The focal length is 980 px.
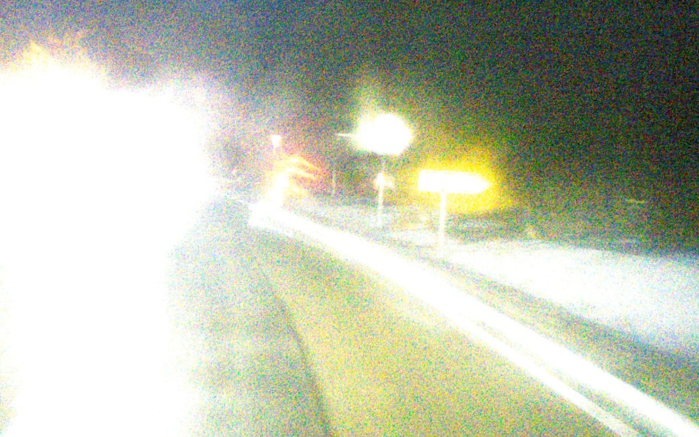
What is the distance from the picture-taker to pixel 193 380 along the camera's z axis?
721 cm

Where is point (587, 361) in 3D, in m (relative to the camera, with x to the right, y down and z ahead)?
(1.83, 1.04, 7.80)

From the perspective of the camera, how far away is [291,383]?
7030 mm

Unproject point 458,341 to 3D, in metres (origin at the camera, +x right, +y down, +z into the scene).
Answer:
(0.97, 1.05, 8.98)

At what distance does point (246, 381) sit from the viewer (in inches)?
281

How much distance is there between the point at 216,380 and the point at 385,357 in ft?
5.58

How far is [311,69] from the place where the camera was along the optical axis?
23316 mm

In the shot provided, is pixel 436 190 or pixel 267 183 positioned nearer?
pixel 436 190

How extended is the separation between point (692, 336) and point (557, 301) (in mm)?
2911

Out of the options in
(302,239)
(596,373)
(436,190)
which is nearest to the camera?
(596,373)

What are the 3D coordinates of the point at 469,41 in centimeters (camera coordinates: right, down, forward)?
(280, -395, 2311)

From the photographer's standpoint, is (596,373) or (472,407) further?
(596,373)

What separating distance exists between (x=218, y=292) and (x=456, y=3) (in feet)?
43.1

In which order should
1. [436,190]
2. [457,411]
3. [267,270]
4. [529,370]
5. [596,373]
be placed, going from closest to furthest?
[457,411] < [596,373] < [529,370] < [267,270] < [436,190]

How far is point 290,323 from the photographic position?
31.1 ft

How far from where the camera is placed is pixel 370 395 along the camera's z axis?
6.72 metres

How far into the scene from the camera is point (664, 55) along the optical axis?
15987 millimetres

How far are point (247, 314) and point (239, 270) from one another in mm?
4233

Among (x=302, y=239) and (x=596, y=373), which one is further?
(x=302, y=239)

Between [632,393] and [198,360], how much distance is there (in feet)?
10.7

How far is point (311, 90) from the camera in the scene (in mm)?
23546

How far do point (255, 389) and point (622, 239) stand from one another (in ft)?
34.7

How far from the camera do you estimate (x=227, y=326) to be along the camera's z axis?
31.5 ft
